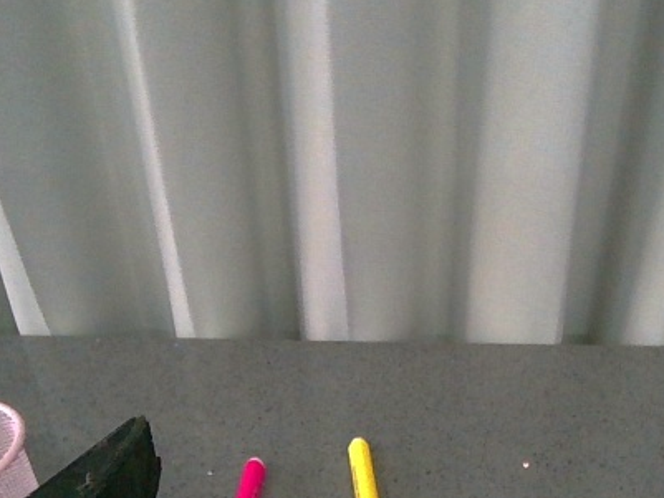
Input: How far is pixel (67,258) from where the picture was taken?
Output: The camera is separated from pixel (67,258) by 65.4 cm.
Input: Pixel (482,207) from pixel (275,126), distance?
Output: The distance of pixel (482,207) from pixel (275,126) is about 19.9 cm.
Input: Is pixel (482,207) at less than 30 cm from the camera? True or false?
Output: False
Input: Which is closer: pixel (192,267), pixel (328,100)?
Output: Of pixel (192,267) and pixel (328,100), the one in front from the camera's view is pixel (328,100).
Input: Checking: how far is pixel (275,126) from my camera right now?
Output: Along the camera's viewing axis, pixel (275,126) is 59.9 cm out.
